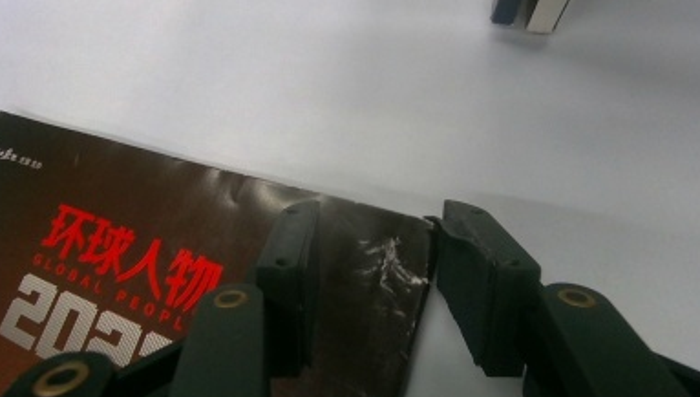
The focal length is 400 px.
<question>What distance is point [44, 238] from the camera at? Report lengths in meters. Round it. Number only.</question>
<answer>0.14</answer>
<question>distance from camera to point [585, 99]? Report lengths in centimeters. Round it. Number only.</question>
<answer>11</answer>
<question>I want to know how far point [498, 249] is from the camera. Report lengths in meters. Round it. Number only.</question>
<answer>0.07</answer>
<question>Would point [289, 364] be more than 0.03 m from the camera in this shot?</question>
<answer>yes</answer>
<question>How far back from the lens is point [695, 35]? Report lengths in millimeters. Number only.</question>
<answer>106</answer>
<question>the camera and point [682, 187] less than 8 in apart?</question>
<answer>yes</answer>
